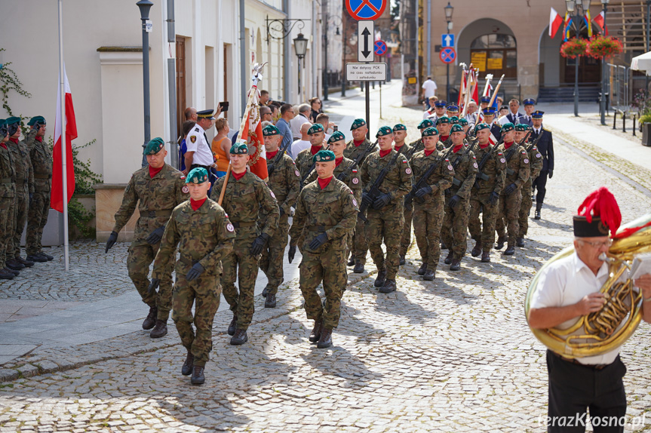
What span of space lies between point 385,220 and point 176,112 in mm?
6514

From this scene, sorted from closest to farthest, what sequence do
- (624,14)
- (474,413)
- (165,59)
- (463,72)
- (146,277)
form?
(474,413) → (146,277) → (165,59) → (463,72) → (624,14)

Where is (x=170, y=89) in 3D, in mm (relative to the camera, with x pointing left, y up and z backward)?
(2454, 2007, -13344)

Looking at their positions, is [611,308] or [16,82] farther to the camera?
[16,82]

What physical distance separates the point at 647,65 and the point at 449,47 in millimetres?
14806

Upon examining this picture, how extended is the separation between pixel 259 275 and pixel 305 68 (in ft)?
81.2

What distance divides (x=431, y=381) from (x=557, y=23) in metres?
33.5

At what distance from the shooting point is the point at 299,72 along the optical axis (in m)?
28.2

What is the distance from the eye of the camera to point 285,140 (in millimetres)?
14375

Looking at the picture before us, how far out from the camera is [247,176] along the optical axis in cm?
829

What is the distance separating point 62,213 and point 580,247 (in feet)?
32.3

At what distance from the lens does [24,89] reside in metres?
13.8

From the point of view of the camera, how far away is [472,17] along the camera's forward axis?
41719 mm

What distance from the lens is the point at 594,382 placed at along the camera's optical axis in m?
4.59

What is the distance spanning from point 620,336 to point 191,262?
3754mm

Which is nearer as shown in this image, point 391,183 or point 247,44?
point 391,183

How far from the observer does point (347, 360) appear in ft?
24.9

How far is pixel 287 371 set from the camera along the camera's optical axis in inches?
287

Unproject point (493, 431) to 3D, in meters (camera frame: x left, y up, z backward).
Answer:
(-1.18, -1.50, -5.91)

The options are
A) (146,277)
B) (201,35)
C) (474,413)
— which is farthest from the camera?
(201,35)

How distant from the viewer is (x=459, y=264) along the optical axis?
1149 centimetres

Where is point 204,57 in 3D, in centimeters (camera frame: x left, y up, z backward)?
(242, 316, -1683)

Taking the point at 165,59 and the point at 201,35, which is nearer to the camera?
the point at 165,59
